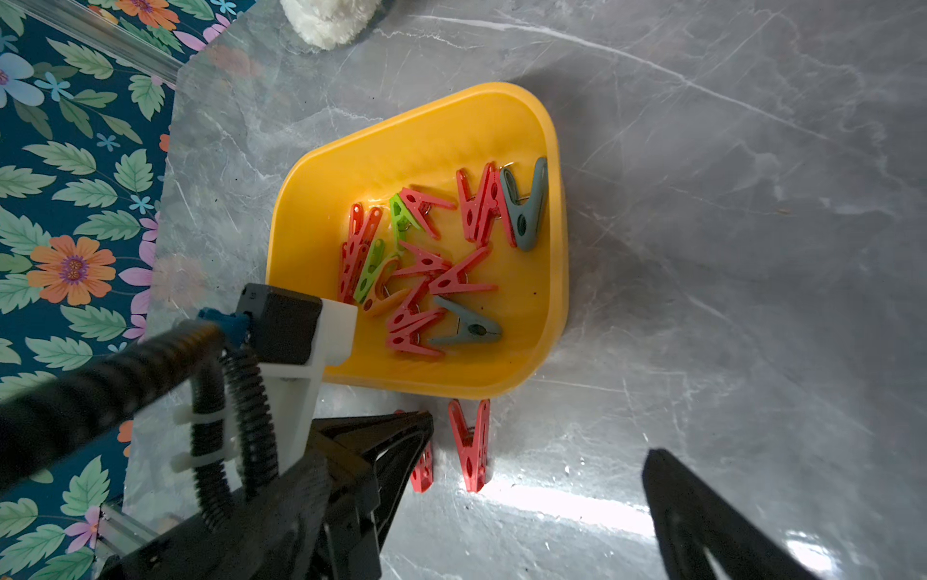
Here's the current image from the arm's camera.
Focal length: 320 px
Where does the shallow yellow plastic storage box at pixel [426, 140] sit, left or right, with respect to the gripper? left
Find: distance between gripper tips and the red A-shaped plastic clothespin at pixel [469, 443]. (in metres) Round it. Just the number. 0.14
For the shallow yellow plastic storage box at pixel [426, 140], give the up-or-down offset from the gripper's boresight in the wrist image. (in metres) Round it. Just the number. Positive means up. +0.07
From the camera, how far is the shallow yellow plastic storage box at pixel [426, 140] in metres? Round it. Just the number. 0.23
